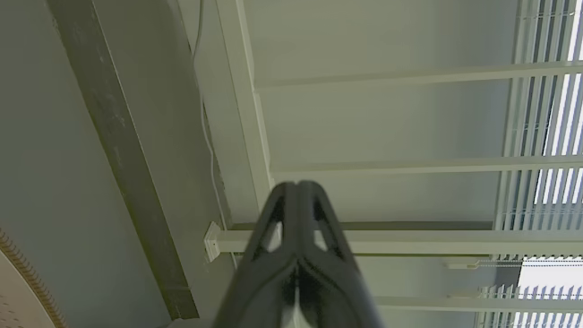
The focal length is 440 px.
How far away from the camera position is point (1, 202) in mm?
558

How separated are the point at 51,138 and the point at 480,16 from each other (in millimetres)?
825

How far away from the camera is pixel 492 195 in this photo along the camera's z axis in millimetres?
1044

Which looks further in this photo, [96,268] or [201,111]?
[201,111]

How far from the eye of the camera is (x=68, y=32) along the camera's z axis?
0.672 meters

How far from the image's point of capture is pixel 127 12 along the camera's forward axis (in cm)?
74.4

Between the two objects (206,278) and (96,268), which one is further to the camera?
(206,278)

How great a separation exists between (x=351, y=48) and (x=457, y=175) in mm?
385

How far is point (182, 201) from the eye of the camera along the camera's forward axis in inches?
36.51

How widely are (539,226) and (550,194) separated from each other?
0.087 metres

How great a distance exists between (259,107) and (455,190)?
1.707 ft

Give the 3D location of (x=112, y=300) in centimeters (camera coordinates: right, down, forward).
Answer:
(-32.8, 25.0, 78.6)

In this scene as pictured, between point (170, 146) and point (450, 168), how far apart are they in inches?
21.88

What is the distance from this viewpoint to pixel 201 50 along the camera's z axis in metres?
1.007

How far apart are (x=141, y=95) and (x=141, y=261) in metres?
0.344

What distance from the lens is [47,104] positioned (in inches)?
25.56

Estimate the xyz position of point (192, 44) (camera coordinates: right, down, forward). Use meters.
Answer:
(-0.228, -0.274, 0.999)

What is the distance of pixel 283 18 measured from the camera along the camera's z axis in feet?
3.150

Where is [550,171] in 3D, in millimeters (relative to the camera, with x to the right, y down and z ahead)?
(542, 16, 927)

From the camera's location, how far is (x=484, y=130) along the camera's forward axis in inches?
38.87
